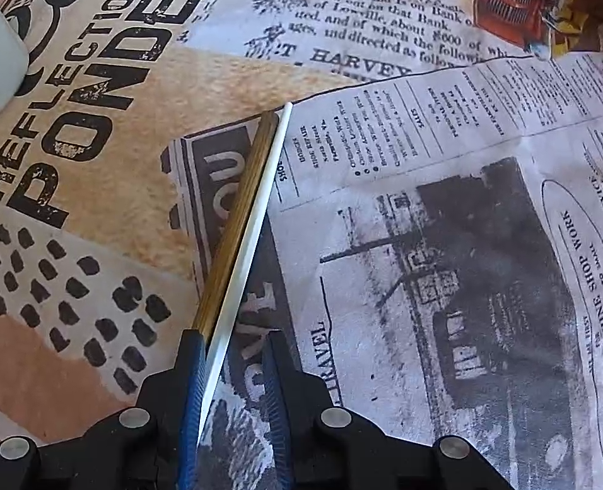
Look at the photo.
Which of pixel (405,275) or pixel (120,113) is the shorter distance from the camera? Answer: pixel (405,275)
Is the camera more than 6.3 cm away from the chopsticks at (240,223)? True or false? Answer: true
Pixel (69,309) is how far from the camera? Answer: around 13.2 cm
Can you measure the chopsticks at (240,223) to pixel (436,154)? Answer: around 8.6 cm
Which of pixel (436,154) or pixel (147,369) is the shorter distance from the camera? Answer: pixel (147,369)
